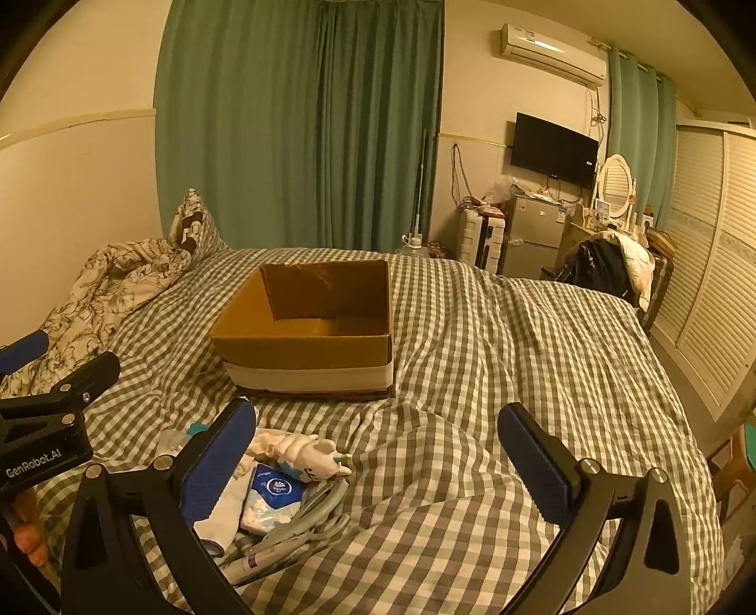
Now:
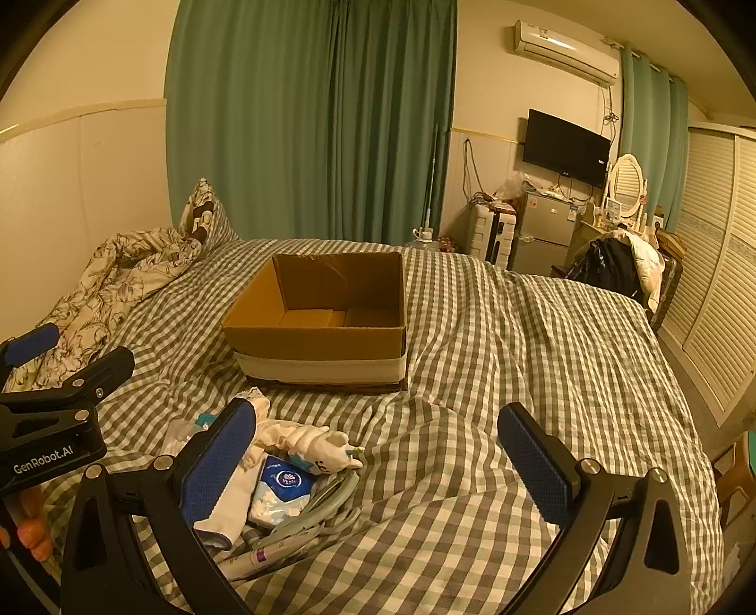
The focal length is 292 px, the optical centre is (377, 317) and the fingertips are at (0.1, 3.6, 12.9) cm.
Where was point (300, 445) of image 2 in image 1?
[289, 453]
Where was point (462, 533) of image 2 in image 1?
[450, 537]
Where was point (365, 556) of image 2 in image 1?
[352, 561]
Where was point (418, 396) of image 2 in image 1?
[406, 402]
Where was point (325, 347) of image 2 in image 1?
[312, 355]
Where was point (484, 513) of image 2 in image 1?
[472, 517]
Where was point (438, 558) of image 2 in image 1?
[425, 562]
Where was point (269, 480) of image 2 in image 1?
[260, 488]
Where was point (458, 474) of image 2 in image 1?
[446, 479]
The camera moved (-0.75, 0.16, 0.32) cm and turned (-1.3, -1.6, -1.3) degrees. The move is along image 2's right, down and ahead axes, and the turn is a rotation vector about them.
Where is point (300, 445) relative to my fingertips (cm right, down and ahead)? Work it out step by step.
Match in image 1: (289, 453)
Lens distortion: too large to triangulate
Depth by eye ≈ 25.8 cm
Right of the camera ≈ -7.5 cm
Down from the camera ≈ 12.5 cm
Offset = (right, down, depth) − fingertips = (-7.5, 12.5, 25.8) − (0.1, 3.6, 12.9) = (-7.6, 8.9, 12.9) cm
Between the fingers? no
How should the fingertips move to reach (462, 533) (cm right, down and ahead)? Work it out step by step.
Match in image 1: (450, 537)
Lens distortion: too large to triangulate
Depth by eye ≈ 15.7 cm
Right of the camera ≈ 6.0 cm
Down from the camera ≈ 15.2 cm
Offset = (right, down, depth) − fingertips = (6.0, 15.2, 15.7) − (0.1, 3.6, 12.9) = (5.9, 11.6, 2.8) cm
Between the fingers? no
